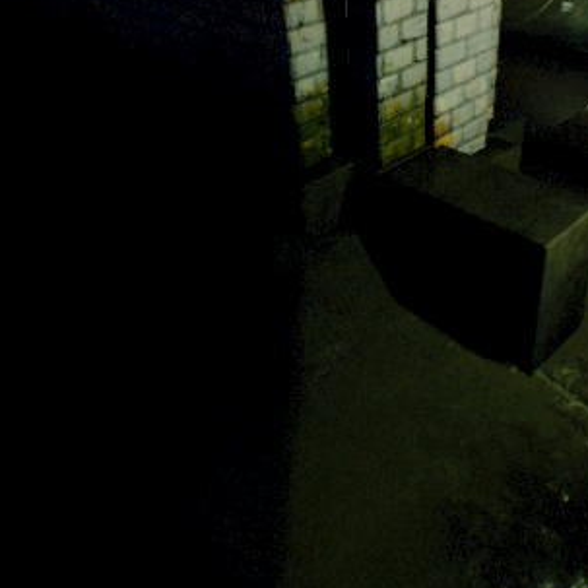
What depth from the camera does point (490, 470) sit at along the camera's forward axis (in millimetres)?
1971

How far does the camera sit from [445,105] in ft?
7.64

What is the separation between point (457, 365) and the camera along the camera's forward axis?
2.22m

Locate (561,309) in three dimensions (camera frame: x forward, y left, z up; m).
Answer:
(2.15, -0.94, -0.04)

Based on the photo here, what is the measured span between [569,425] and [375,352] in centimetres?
66

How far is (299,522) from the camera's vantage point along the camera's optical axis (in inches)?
73.9

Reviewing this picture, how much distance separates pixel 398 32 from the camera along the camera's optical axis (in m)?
2.04

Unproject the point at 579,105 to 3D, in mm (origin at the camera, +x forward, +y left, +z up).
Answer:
(4205, -2085, 1362)

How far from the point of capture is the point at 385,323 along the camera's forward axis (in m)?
2.27

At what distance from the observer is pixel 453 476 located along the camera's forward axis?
6.43 ft

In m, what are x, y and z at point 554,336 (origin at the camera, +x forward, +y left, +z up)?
(2.21, -0.93, -0.14)

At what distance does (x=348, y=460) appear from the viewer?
78.5 inches

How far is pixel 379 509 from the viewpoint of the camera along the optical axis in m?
1.90
